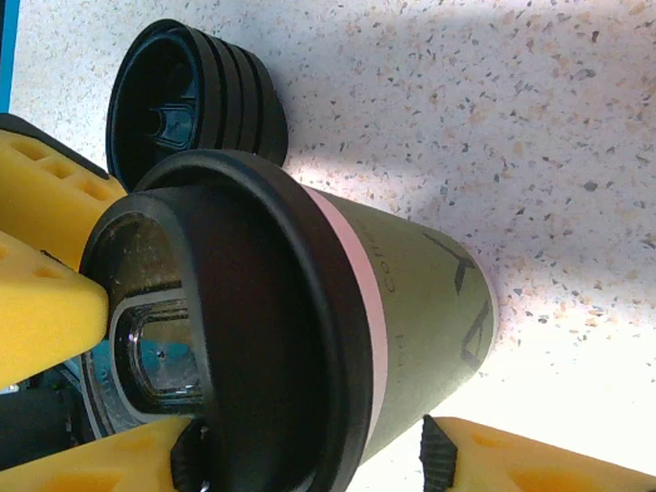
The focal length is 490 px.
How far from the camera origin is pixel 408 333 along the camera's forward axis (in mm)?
112

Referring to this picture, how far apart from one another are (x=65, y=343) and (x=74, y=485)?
0.048m

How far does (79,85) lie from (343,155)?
0.289 meters

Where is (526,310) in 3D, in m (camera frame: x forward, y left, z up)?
(0.174, -0.069, -0.023)

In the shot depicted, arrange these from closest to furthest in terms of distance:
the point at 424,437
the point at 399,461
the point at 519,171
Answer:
the point at 424,437 → the point at 519,171 → the point at 399,461

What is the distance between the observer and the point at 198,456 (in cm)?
8.7

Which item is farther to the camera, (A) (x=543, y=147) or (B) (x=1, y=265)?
(A) (x=543, y=147)

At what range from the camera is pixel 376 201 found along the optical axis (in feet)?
0.703

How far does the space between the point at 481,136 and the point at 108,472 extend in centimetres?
16.5

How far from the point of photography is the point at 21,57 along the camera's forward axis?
1.590 ft

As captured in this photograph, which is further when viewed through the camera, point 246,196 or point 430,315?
point 430,315

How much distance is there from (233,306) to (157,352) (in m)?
0.034

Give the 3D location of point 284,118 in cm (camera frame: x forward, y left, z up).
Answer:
(24.3, 2.2, 6.3)

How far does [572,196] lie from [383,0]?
0.117 m

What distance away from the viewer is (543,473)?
0.230ft

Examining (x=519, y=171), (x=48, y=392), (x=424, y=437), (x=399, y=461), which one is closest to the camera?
(x=424, y=437)

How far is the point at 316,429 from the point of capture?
89mm

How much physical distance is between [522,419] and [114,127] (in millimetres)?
230

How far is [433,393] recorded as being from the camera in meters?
0.135

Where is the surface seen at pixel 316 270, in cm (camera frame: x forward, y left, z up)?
(8.8, 0.2, -0.4)

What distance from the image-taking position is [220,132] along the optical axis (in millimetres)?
207

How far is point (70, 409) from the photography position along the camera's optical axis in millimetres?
368

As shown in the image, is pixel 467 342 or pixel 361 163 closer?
pixel 467 342
